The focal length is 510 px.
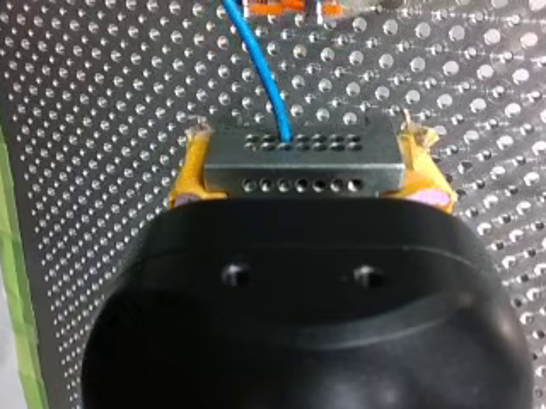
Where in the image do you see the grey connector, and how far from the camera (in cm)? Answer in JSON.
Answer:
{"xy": [304, 162], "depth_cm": 12.1}

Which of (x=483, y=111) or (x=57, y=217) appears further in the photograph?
(x=57, y=217)

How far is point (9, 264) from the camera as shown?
1.972 ft

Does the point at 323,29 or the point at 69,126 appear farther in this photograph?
the point at 69,126

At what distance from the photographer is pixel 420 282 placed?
2.97 inches

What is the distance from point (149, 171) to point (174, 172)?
27 millimetres

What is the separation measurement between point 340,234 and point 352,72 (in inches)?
10.87

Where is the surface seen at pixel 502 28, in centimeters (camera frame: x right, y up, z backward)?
(13.2, 10.2, -29.4)

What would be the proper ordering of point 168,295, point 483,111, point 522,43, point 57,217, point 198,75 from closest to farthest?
1. point 168,295
2. point 522,43
3. point 483,111
4. point 198,75
5. point 57,217

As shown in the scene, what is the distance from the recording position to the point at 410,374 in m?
0.07

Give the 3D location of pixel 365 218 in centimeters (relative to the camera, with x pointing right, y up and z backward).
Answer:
(1.6, -0.3, -8.8)

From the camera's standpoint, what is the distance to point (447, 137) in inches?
13.01

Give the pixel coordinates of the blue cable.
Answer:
[265, 70]

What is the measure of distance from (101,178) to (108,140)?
42 mm

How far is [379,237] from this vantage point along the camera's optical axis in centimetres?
8.4

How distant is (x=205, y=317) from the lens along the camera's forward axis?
0.07 metres

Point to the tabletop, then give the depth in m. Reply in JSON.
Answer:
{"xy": [522, 128], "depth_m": 0.311}

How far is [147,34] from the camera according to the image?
40.0 centimetres

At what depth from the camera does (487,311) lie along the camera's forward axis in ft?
0.25

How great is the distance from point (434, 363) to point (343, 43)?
0.30 m
